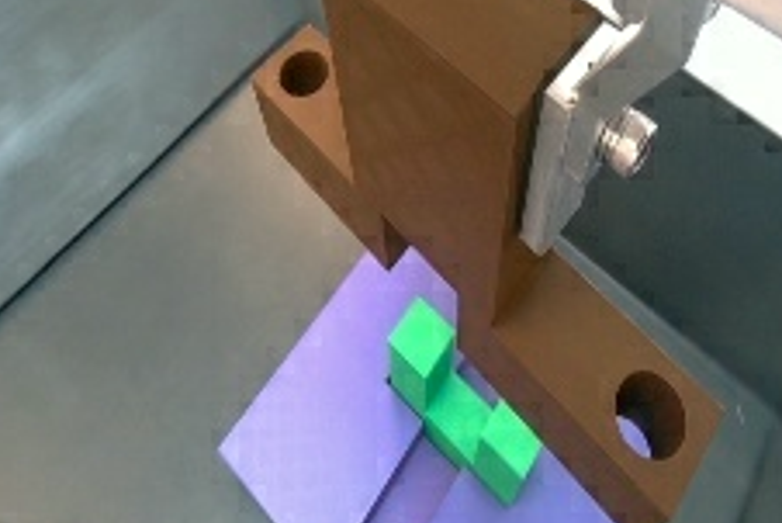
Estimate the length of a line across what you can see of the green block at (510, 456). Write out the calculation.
True size ≈ 3.1 cm
Opposite edges: (478, 440), (530, 466)
Size in pixels = √((530 - 478)² + (466 - 440)²) = 58 px
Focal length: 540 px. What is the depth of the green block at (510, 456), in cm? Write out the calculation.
Distance from the camera = focal length · true size / size in pixels = 540 · 3.1 / 58 = 28.9 cm
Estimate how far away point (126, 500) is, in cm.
39.1
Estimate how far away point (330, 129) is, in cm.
20.0
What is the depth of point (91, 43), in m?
0.477
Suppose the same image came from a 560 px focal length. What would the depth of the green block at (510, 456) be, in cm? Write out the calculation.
Distance from the camera = focal length · true size / size in pixels = 560 · 3.1 / 58 = 29.9 cm
